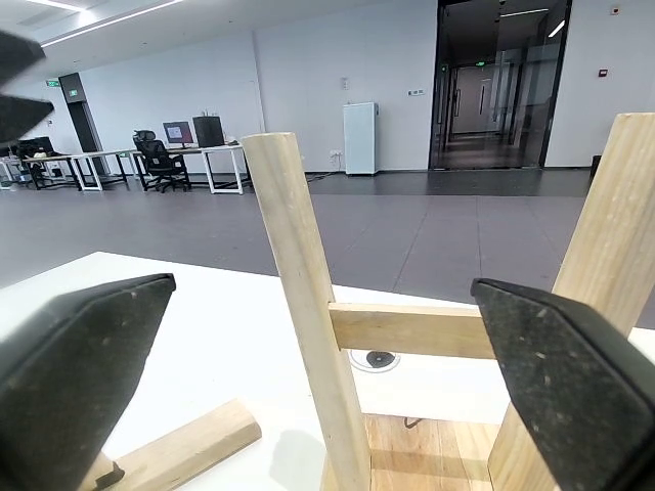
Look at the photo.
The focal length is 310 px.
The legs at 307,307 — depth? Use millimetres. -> Roughly 157 millimetres
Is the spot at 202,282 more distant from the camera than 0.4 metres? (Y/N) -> Y
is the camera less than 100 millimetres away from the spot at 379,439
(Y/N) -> N
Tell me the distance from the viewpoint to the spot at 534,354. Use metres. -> Roughly 0.069 metres
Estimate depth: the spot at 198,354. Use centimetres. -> Roughly 36.0 centimetres
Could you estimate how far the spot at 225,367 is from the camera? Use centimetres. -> Roughly 33.7 centimetres
